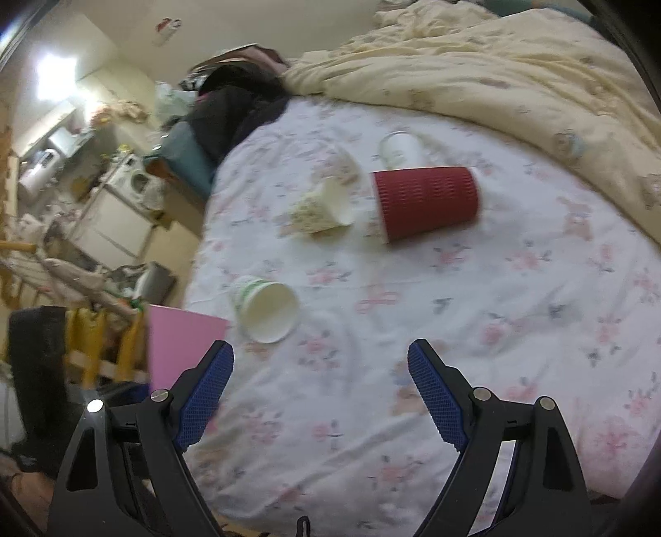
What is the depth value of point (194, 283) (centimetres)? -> 41.6 cm.
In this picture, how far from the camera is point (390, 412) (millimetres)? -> 202 mm.
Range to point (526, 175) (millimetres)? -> 228 mm.
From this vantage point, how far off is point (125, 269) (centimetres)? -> 185.1 cm.
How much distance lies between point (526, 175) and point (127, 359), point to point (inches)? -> 69.0 in.
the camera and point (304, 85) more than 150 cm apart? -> No.
